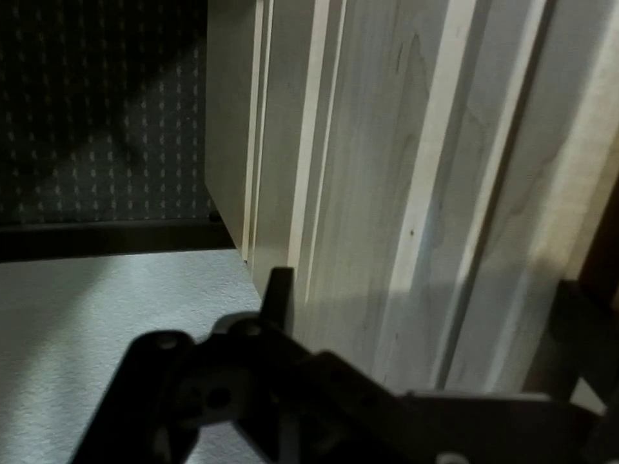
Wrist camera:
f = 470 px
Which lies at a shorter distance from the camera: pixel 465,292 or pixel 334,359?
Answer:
Between pixel 465,292 and pixel 334,359, the one more in the foreground is pixel 334,359.
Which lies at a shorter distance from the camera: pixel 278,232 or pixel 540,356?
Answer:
Between pixel 278,232 and pixel 540,356, the one more in the foreground is pixel 540,356.
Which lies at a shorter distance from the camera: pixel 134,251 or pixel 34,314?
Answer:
Between pixel 134,251 and pixel 34,314, the one more in the foreground is pixel 34,314.
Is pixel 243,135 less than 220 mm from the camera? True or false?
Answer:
false
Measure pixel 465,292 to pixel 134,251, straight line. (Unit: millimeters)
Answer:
The segment joining pixel 465,292 and pixel 134,251 has a length of 721 mm.
